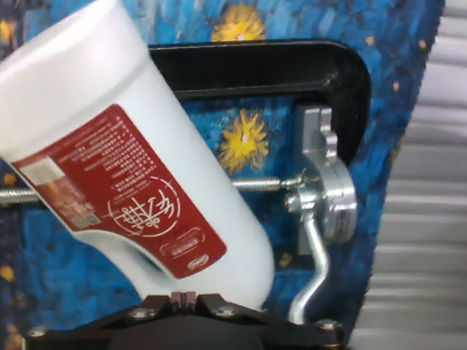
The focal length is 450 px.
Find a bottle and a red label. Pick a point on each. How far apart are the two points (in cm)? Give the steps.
Bottle: at (72, 110), depth: about 25.8 cm
Red label: at (99, 176), depth: about 27.9 cm
Offset across the image: about 3.9 cm
Depth offset = 27.9 - 25.8 = 2.1 cm
Straight-line distance = sqrt(offset across the image^2 + depth offset^2) = sqrt(3.9^2 + 2.1^2) = 4.4 cm
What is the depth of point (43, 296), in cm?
45.5
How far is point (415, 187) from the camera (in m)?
0.446
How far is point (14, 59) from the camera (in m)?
0.263
